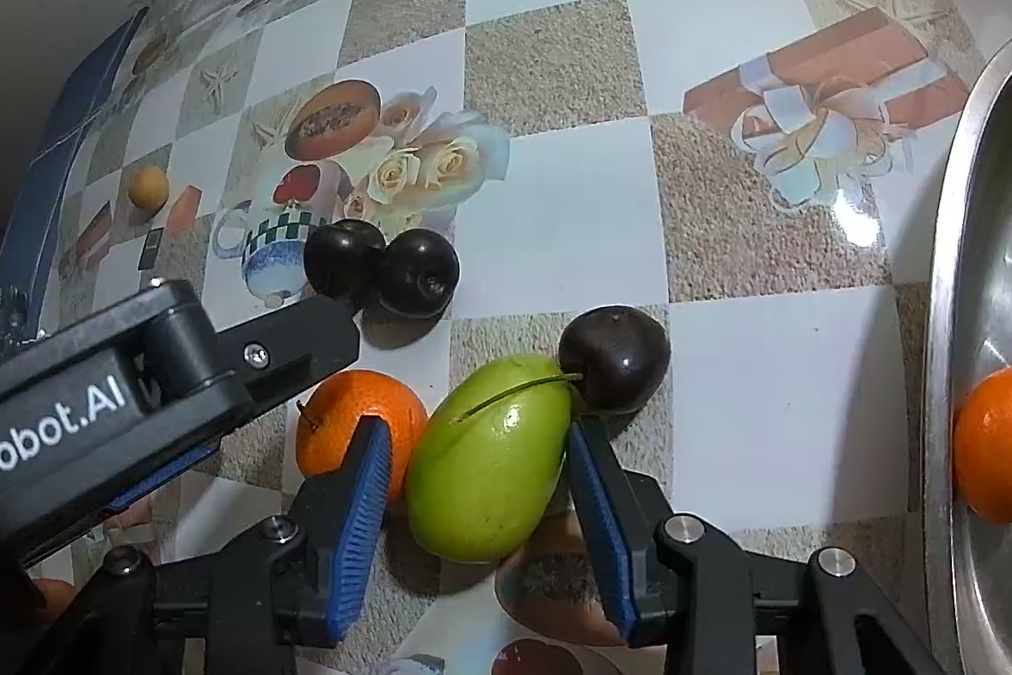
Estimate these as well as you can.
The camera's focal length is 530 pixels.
> How far does the camera sit from the green mango?
[A] 11.4 centimeters
[B] 52.2 centimeters
[C] 111.8 centimeters
[D] 24.4 centimeters
A
> Range to the dark plum?
[A] 3.1 centimeters
[B] 12.2 centimeters
[C] 6.2 centimeters
[D] 1.6 centimeters
B
> Is the breadth of the dark plum smaller than 4 centimeters?
[A] No
[B] Yes
B
> What distance is there between the green mango near [490, 462] and the dark plum near [613, 357]?
[A] 3.8 centimeters
[B] 1.8 centimeters
[C] 8.1 centimeters
[D] 17.2 centimeters
A
